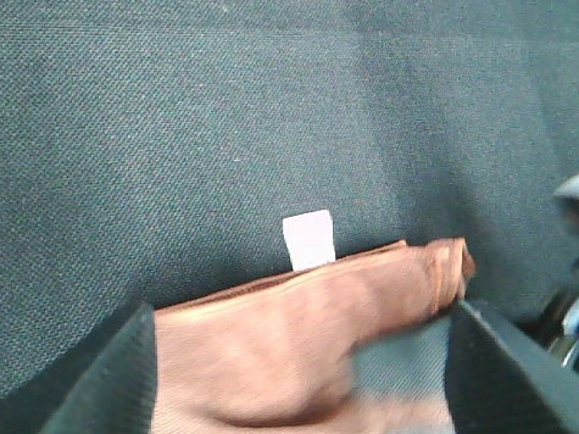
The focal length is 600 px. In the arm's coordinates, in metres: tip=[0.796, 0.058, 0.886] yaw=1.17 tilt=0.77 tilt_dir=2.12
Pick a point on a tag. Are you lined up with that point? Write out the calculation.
Tag: pixel (307, 232)
Spot straight below the gripper: (106, 338)
Gap right in the image: about 0.096 m
Gap up in the image: about 0.054 m
Image right, in the arm's axes = (cos(yaw), sin(yaw)) = (cos(1.17), sin(1.17)) = (0.390, 0.921)
Image up, in the arm's axes = (-sin(yaw), cos(yaw)) = (-0.921, 0.390)
Move = gap right * image right + gap up * image up = 0.096 * (0.390, 0.921) + 0.054 * (-0.921, 0.390) = (-0.012, 0.109) m
Target = tip + move = (0.796, 0.058) + (-0.012, 0.109) = (0.784, 0.167) m
Length of the move = sqrt((-0.012)^2 + 0.109^2) = 0.110 m
Lined up (within 0.02 m)? 0.110 >= 0.02, so no
